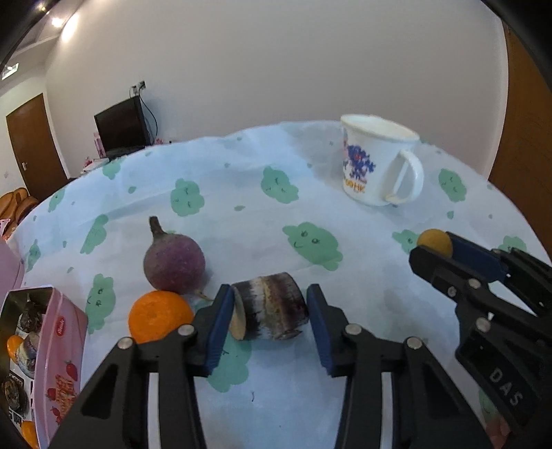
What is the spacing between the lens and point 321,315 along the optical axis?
0.291 ft

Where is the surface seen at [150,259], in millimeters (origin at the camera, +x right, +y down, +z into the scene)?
(-85, 17, 132)

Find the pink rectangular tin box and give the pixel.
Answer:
(52, 349)

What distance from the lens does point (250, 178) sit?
0.273 m

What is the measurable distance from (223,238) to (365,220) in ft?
0.507

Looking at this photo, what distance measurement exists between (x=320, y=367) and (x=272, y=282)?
0.214 feet

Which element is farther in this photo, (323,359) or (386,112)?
(386,112)

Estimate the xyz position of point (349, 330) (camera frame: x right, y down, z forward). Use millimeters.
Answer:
(32, 38, 76)

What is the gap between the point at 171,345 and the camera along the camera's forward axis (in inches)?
2.57

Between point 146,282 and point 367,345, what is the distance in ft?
0.594

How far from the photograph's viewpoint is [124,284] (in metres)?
0.164

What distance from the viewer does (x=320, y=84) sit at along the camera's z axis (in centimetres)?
86.7

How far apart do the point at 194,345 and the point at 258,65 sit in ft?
4.176

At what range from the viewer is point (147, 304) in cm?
11.2

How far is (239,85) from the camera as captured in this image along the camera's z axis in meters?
0.988

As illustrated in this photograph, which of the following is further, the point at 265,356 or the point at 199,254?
the point at 199,254

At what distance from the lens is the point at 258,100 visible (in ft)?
3.372

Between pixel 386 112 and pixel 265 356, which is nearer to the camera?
pixel 265 356
